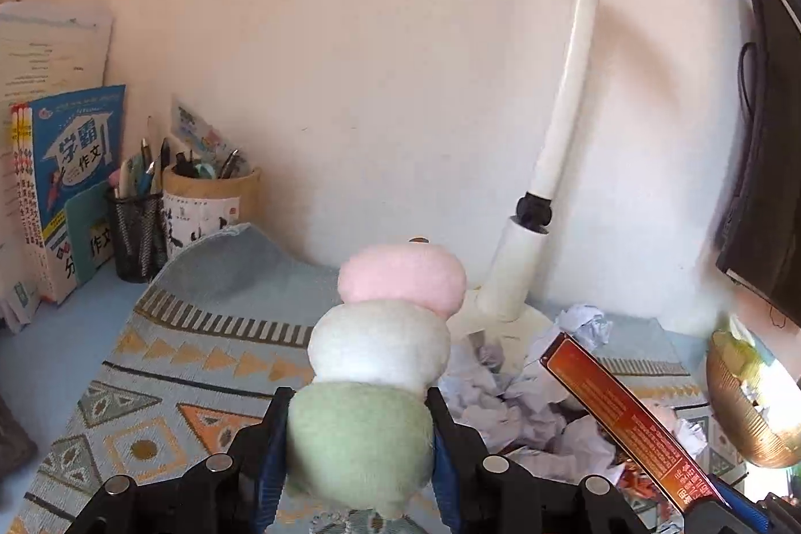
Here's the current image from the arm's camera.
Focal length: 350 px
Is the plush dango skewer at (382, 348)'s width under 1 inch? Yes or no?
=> no
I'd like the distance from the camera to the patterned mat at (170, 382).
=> I'd say 9.2 inches.
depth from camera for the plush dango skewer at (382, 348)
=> 4.7 inches.
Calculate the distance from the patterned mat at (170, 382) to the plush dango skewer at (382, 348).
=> The distance is about 7.6 inches.
